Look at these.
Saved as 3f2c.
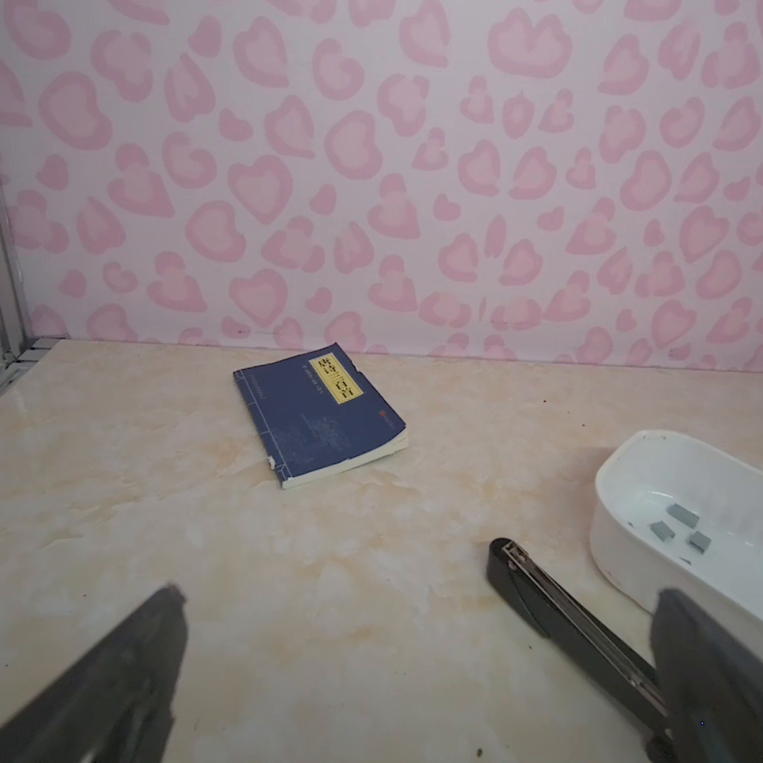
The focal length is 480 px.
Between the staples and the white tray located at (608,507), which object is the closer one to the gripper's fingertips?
The white tray
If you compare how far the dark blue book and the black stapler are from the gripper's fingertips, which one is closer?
The black stapler
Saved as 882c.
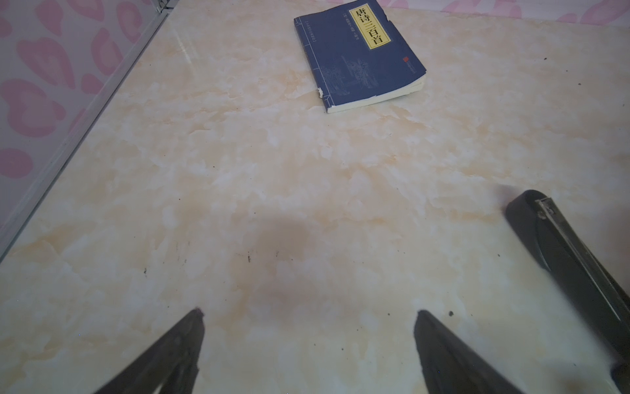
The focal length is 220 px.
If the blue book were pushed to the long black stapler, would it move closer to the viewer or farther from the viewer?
Closer
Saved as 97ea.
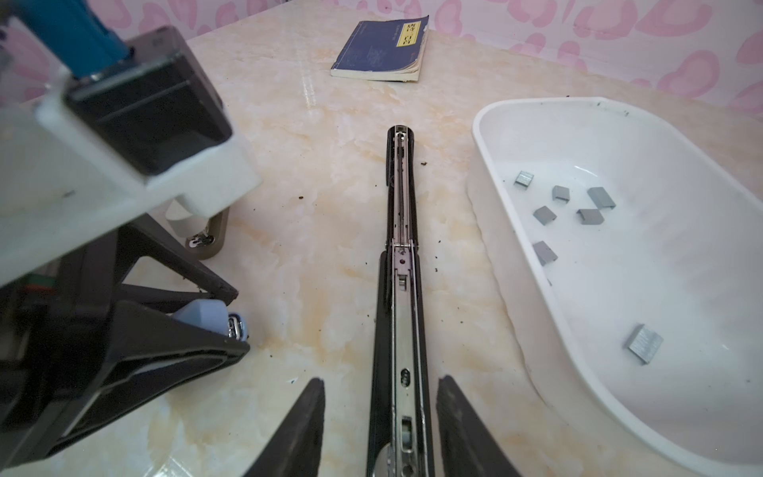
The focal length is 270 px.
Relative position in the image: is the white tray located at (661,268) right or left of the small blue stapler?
Right
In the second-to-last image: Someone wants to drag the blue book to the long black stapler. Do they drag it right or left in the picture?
Right
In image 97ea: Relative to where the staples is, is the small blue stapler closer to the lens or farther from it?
Closer
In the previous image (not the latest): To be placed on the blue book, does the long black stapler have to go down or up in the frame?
Up
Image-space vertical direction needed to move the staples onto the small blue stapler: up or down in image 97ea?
Down
